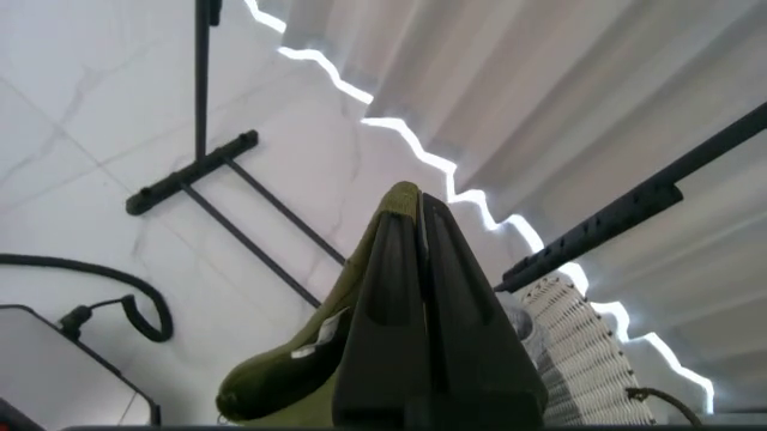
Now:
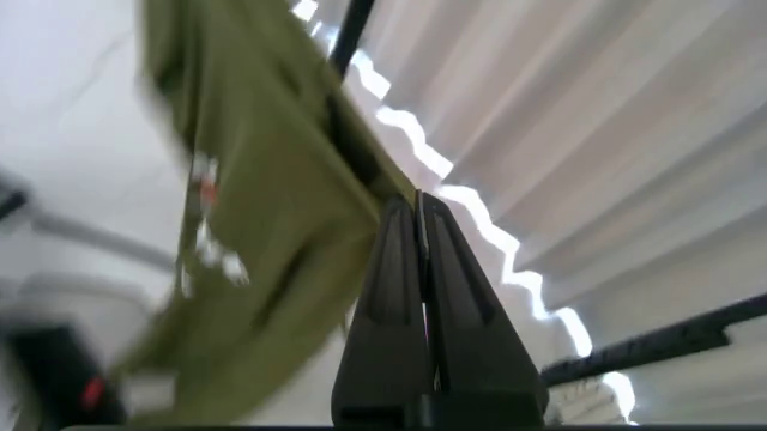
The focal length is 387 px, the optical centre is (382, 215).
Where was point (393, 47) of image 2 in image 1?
out of view
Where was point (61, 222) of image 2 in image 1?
out of view
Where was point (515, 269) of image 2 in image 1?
[458, 190]
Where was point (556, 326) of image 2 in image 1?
[509, 231]
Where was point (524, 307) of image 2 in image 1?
[475, 220]
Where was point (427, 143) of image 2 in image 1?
[342, 79]
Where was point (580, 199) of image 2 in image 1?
[506, 103]
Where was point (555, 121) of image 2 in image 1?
[466, 25]
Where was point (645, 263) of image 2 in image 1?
[578, 152]
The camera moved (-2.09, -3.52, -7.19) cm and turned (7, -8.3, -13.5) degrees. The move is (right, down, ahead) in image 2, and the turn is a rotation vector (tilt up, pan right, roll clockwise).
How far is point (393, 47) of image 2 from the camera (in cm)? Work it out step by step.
Match in image 1: out of view, so can't triangulate
Estimated depth ≈ 151.9 cm
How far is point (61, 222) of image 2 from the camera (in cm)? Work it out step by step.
Match in image 1: out of view, so can't triangulate
Estimated depth ≈ 89.5 cm
